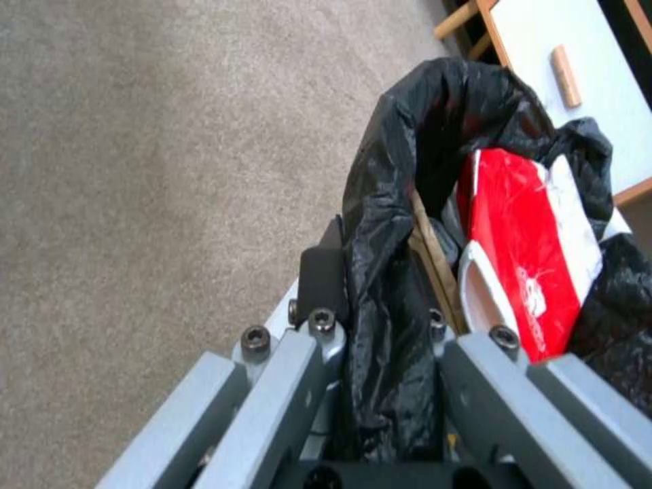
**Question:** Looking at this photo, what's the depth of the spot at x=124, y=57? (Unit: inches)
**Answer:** I'd say 15.4 inches.

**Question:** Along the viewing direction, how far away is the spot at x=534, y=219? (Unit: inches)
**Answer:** The camera is 7.4 inches from the spot at x=534, y=219.

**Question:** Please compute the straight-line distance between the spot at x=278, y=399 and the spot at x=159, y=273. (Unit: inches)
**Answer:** Estimated: 12.9 inches.

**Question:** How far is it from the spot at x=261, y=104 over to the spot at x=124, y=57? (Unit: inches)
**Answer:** Estimated: 7.1 inches.

